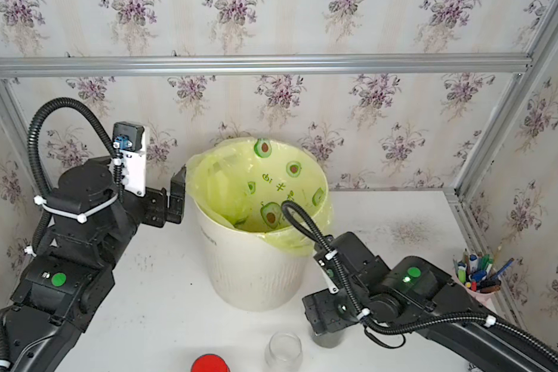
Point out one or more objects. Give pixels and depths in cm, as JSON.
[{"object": "middle glass tea jar", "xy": [281, 364], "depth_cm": 89.5}]
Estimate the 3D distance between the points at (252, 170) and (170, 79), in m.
0.311
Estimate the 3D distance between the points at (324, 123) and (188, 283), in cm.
53.8
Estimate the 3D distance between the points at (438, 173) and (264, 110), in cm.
54.5
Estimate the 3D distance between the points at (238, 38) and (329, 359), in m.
0.720
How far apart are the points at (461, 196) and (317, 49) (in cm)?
63.0
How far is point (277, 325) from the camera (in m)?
0.981
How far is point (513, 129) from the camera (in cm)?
107.2
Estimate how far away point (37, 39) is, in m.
0.937
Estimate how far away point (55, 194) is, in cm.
44.9
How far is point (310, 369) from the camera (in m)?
0.910
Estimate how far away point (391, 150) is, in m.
1.194
